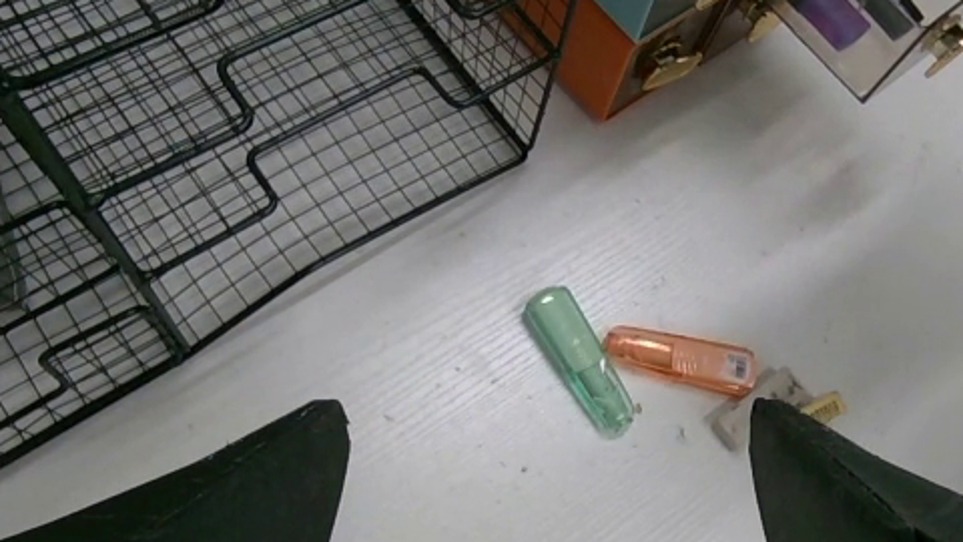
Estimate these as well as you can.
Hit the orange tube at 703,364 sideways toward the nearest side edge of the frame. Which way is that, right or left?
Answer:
Right.
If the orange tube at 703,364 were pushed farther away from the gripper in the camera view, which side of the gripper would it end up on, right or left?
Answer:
Right.
